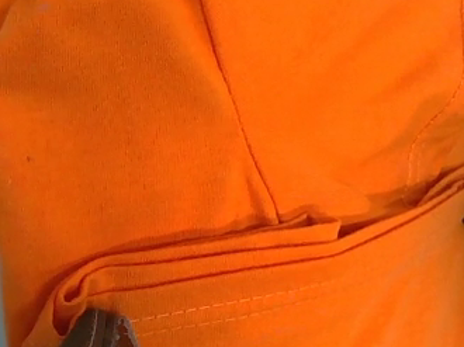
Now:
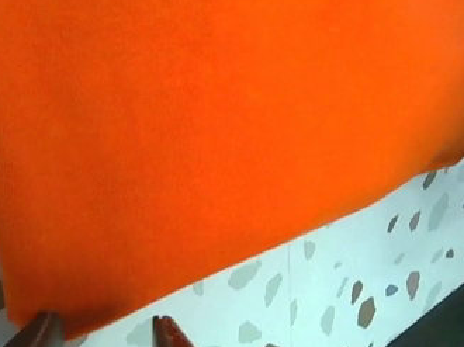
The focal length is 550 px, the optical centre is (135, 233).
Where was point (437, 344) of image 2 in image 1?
out of view
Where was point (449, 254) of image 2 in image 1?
out of view
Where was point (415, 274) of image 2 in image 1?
out of view
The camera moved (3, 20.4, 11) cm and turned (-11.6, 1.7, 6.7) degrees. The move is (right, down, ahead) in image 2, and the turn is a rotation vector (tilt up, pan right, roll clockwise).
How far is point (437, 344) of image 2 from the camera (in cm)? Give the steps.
Same point in image 1: out of view, so can't triangulate
Depth ≈ 33.7 cm
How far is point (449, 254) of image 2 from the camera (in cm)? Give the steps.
Same point in image 1: out of view, so can't triangulate
Depth ≈ 31.0 cm
